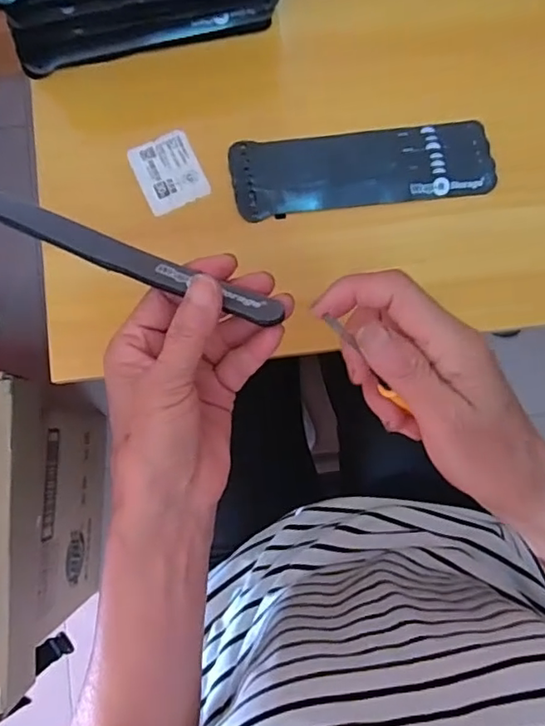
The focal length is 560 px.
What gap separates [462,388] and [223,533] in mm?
344

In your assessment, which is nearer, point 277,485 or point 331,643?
point 331,643

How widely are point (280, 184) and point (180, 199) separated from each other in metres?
0.079

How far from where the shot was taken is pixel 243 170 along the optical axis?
43.7 centimetres

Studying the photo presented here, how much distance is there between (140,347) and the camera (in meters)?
0.276

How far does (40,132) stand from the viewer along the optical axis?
0.470 metres

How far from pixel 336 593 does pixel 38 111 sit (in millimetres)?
438

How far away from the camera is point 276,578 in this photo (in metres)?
0.407

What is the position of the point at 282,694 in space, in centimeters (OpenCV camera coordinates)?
(0.4, 15.1, 25.6)

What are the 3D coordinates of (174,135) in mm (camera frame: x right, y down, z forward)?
(-78, -180, 446)

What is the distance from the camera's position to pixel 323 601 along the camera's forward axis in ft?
1.133

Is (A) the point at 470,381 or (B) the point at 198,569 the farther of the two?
(B) the point at 198,569

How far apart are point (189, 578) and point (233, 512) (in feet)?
0.821

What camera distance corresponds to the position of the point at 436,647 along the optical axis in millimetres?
267

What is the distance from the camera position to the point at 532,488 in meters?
0.240

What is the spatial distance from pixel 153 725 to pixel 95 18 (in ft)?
1.544

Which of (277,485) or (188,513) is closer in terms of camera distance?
(188,513)

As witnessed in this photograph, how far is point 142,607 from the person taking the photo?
266 millimetres

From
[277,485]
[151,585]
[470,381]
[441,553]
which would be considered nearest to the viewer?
[470,381]

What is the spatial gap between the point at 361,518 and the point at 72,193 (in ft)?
1.223

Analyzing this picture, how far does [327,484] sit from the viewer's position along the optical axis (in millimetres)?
579

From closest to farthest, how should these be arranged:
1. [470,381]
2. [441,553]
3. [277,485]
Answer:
[470,381] → [441,553] → [277,485]

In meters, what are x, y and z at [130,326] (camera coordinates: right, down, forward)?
(-0.070, -0.018, 0.279)
